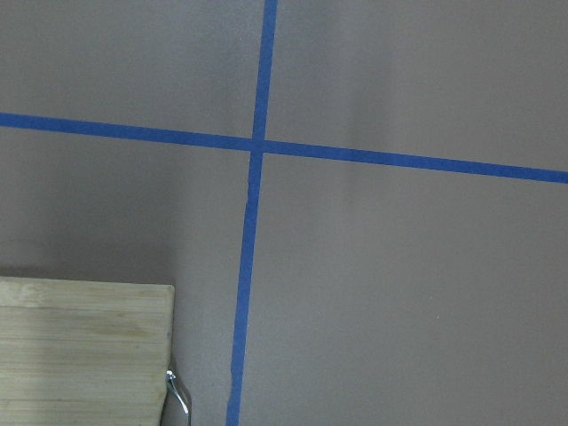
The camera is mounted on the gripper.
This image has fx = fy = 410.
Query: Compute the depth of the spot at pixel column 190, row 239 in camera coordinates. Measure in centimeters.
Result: 32.6 centimeters
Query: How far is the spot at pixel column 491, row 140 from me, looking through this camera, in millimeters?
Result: 354 millimeters
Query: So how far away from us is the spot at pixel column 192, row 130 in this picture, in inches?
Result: 12.8 inches
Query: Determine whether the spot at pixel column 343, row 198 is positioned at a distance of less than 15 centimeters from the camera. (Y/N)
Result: N
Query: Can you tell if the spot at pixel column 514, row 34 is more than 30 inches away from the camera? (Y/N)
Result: N
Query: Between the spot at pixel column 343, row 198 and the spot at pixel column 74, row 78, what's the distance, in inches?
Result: 9.1 inches
